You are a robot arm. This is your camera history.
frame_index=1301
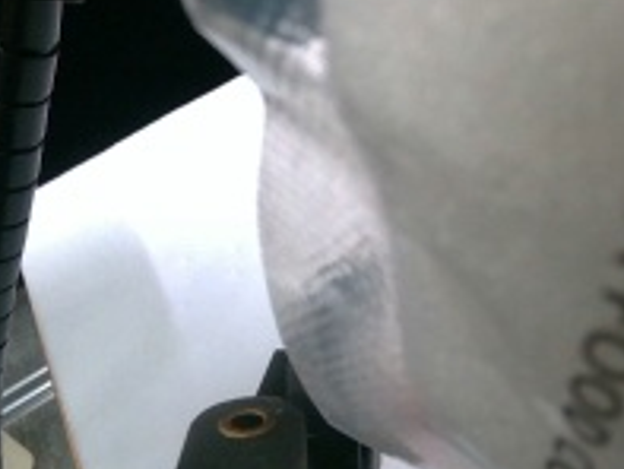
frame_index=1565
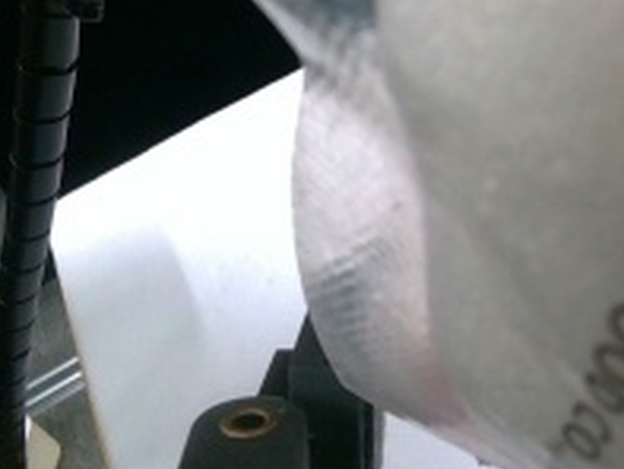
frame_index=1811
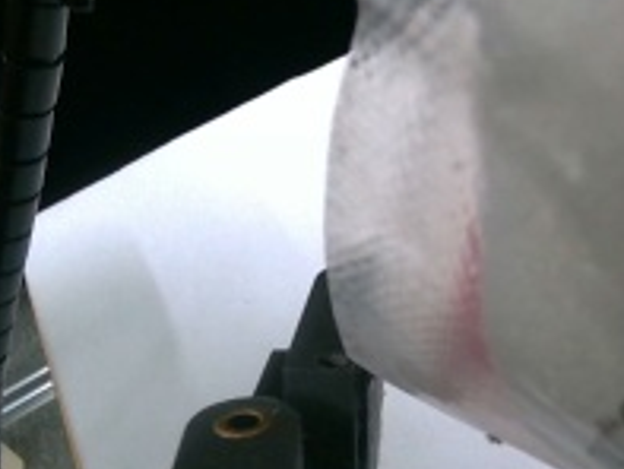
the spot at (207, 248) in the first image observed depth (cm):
32.8
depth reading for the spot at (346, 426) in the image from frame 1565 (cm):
8.7
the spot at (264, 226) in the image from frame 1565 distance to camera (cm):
33.7
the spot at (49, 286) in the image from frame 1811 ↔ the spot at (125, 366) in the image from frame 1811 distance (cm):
8.3
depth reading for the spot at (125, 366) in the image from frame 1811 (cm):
31.4
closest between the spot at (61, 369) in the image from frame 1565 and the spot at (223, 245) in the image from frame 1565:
spot at (223, 245) in the image from frame 1565
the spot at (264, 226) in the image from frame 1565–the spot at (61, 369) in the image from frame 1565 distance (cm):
115.7
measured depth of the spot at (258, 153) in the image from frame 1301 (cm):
36.3
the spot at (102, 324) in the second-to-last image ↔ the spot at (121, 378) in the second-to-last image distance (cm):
3.8
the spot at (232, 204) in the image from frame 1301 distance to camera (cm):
34.3
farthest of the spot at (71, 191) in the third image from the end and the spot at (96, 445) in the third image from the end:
spot at (71, 191) in the third image from the end
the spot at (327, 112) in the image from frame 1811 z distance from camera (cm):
39.4
